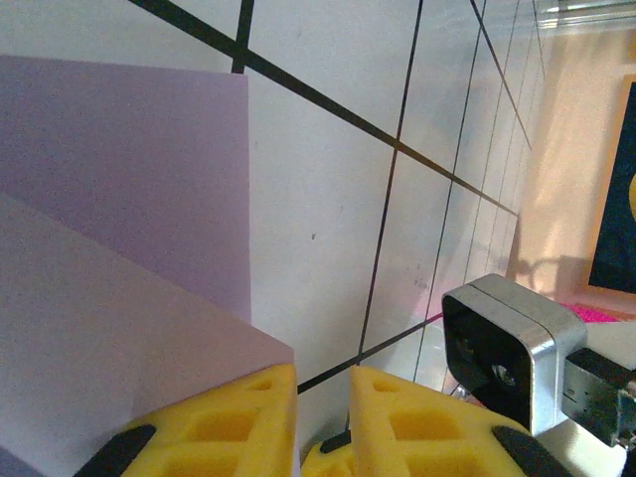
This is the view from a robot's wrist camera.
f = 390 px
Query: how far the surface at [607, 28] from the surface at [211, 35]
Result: 0.739 m.
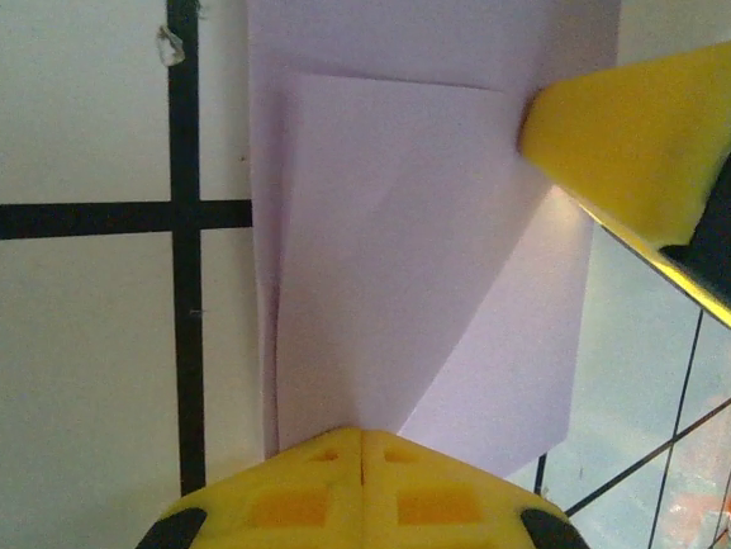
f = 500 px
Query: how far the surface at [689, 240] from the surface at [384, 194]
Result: 0.049 m.
